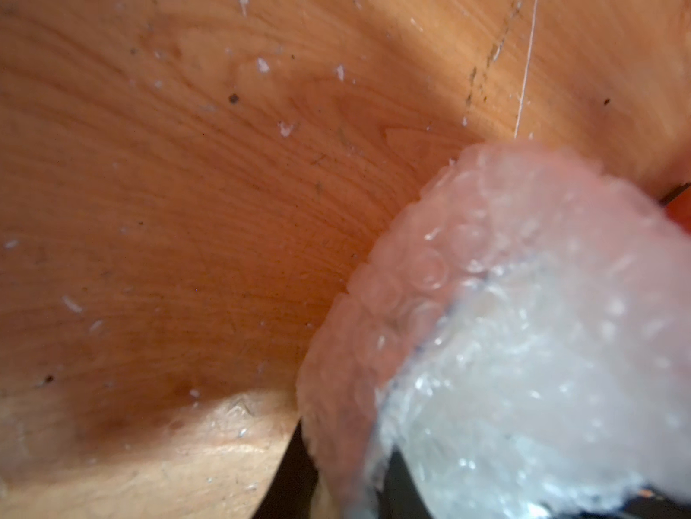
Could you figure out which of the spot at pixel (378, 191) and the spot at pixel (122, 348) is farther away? the spot at pixel (378, 191)
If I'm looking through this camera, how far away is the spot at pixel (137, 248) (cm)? 7.8 cm
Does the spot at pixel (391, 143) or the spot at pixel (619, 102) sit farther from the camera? the spot at pixel (619, 102)
